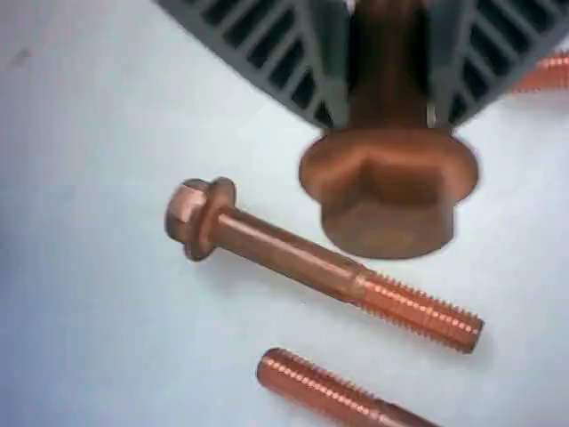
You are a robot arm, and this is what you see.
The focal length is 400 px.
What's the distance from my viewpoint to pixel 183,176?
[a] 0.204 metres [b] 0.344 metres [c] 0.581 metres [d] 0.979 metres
[a] 0.204 metres

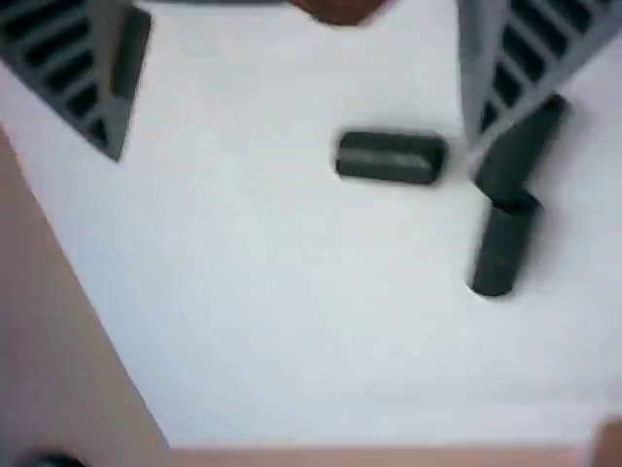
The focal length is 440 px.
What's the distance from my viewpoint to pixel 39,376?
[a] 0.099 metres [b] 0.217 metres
[b] 0.217 metres

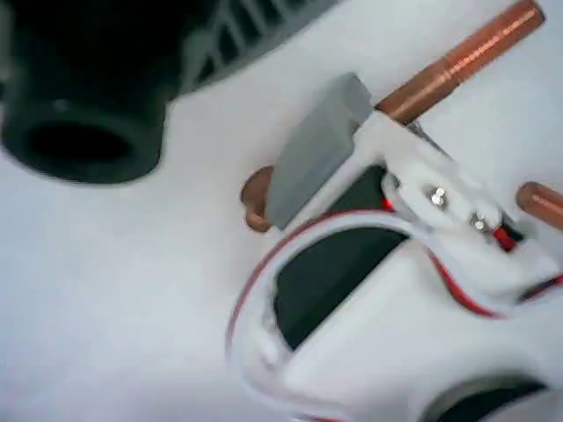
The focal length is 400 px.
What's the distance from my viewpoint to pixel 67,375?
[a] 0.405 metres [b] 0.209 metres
[b] 0.209 metres

